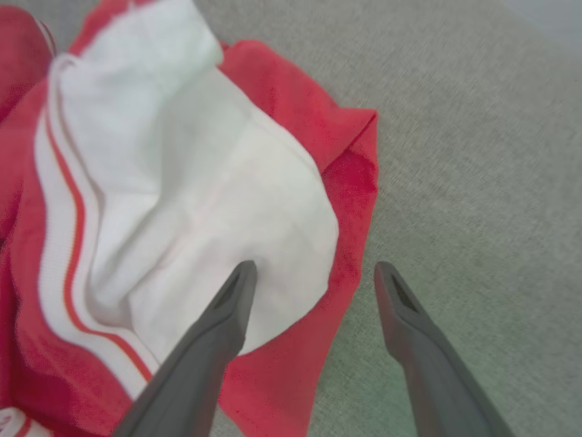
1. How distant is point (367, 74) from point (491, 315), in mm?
The distance is about 157 mm.
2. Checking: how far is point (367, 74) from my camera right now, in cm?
Around 18.6 cm.
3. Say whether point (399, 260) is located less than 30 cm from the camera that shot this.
yes
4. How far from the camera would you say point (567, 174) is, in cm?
It's roughly 16.8 cm from the lens.
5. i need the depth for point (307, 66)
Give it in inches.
7.4 in from the camera.
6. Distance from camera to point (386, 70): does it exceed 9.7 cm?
yes
